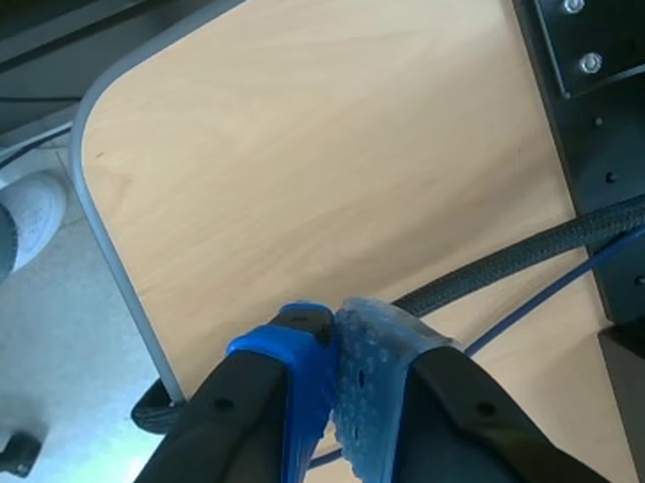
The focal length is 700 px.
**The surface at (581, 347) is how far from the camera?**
~40.5 cm

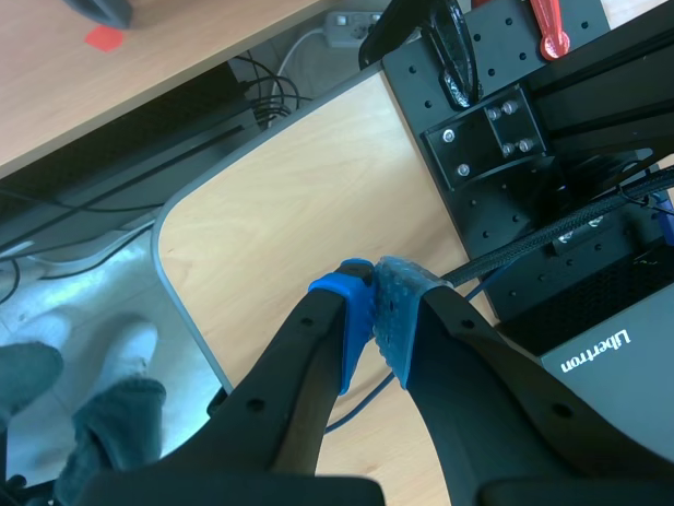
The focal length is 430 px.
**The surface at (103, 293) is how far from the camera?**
~106.4 cm

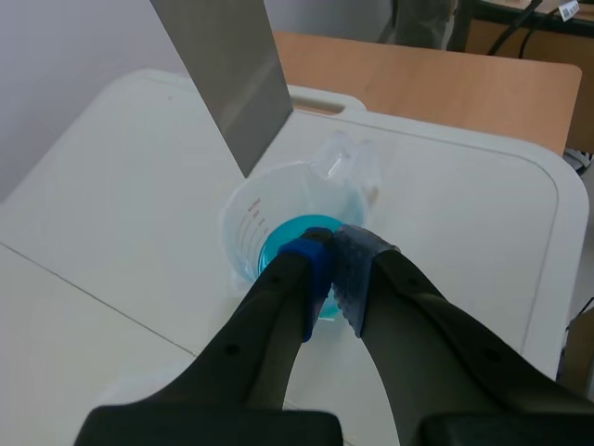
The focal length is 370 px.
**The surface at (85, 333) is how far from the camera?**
~32.0 cm

